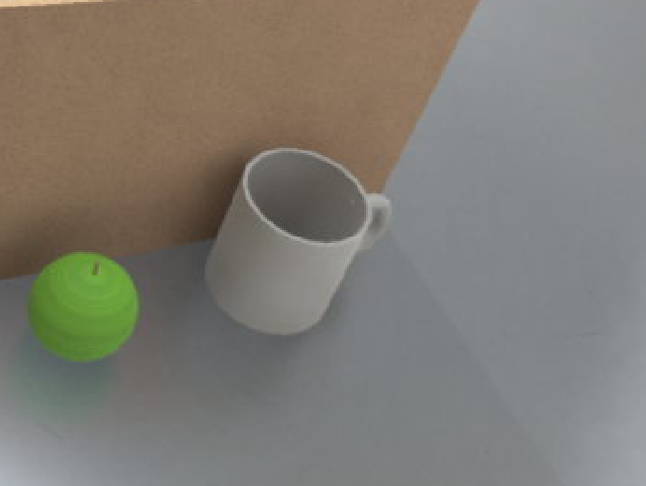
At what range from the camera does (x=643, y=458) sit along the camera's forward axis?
0.924 meters

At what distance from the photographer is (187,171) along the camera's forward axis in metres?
0.856

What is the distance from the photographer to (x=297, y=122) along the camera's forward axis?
87.7cm

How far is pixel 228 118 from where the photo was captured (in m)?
0.836

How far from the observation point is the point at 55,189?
0.803 metres

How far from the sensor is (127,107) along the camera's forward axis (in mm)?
780

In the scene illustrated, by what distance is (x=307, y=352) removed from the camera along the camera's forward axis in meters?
0.887
